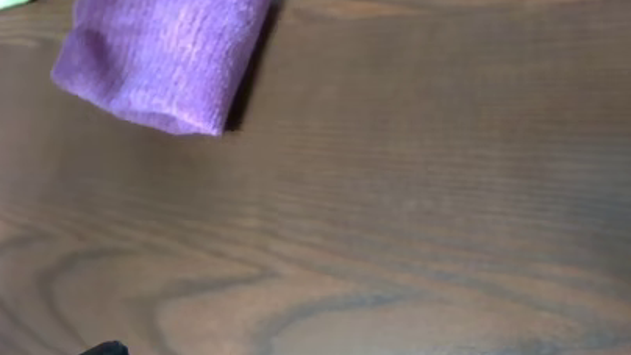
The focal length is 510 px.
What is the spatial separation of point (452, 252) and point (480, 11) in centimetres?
15.0

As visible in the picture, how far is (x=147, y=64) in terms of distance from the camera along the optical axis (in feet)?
1.233

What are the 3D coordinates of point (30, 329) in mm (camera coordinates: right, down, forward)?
(-212, 114, 399)

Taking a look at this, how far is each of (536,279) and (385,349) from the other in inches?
3.38

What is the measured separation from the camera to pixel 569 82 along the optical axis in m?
0.261

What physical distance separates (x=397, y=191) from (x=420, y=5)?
0.127 m

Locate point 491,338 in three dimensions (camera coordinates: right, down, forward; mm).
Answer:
(86, 78, 236)

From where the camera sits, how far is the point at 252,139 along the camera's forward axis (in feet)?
1.171

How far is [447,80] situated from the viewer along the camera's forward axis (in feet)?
0.978

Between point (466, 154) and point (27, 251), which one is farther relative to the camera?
point (27, 251)

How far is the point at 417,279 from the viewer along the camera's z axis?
0.868ft

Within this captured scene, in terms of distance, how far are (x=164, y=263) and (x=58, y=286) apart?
0.340ft

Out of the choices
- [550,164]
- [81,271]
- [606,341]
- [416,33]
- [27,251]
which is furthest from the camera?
[27,251]

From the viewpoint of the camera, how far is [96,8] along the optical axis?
1.320 ft

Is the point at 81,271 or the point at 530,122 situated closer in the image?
the point at 530,122

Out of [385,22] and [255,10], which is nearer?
[385,22]

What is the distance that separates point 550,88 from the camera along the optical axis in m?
0.265

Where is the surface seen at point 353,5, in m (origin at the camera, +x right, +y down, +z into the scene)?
(0.028, -0.119, 0.355)

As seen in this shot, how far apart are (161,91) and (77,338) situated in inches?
7.23

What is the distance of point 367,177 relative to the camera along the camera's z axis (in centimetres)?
30.2

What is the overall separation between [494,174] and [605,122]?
0.061 meters

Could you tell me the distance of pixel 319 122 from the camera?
0.334 metres

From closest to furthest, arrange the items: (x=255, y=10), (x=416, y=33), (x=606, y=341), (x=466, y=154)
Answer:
(x=606, y=341) < (x=466, y=154) < (x=416, y=33) < (x=255, y=10)
